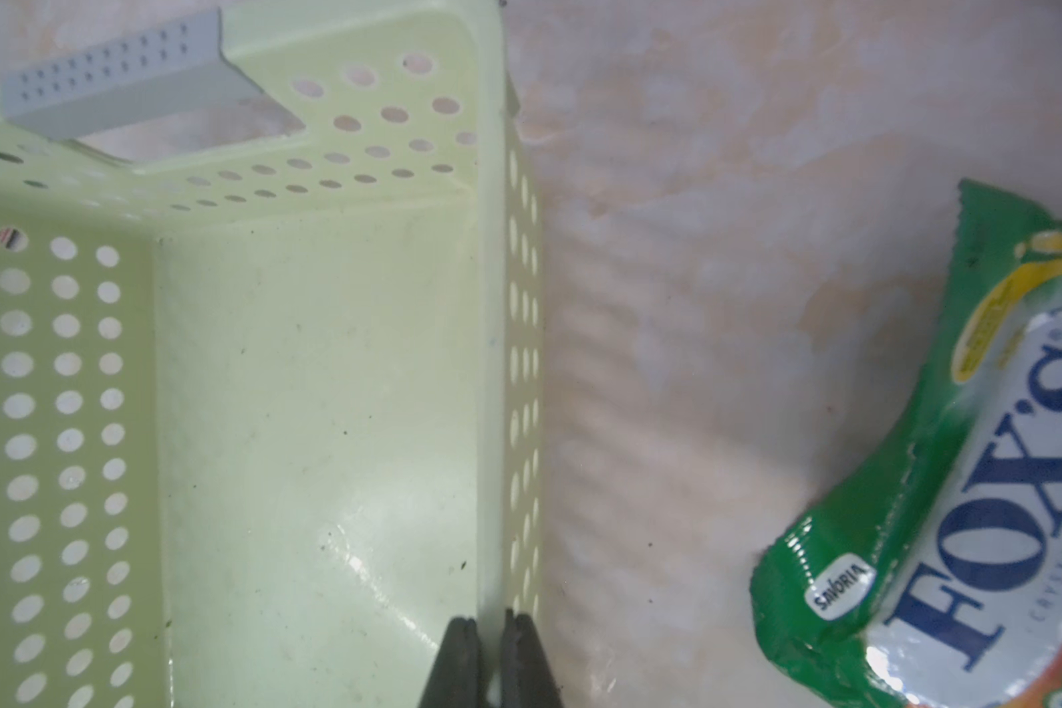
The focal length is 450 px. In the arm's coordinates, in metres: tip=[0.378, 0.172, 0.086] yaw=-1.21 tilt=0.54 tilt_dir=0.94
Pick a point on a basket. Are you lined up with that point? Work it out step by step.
Basket: at (23, 428)
Going straight down, the gripper lands at: (557, 513)
Gap right in the picture ~ -0.204 m
Gap up in the picture ~ 0.027 m
Picture right, in the arm's axes = (cos(yaw), sin(yaw)) = (cos(-1.21), sin(-1.21)) = (0.353, -0.936)
Picture up, in the arm's axes = (-sin(yaw), cos(yaw)) = (0.936, 0.353)
Move = gap right * picture right + gap up * picture up = -0.204 * (0.353, -0.936) + 0.027 * (0.936, 0.353) = (-0.047, 0.200) m
Goal = tip + move = (0.378, 0.172) + (-0.047, 0.200) = (0.331, 0.372) m
Length of the move = sqrt((-0.047)**2 + 0.200**2) = 0.205 m
Lined up (within 0.02 m)? 0.205 >= 0.02, so no
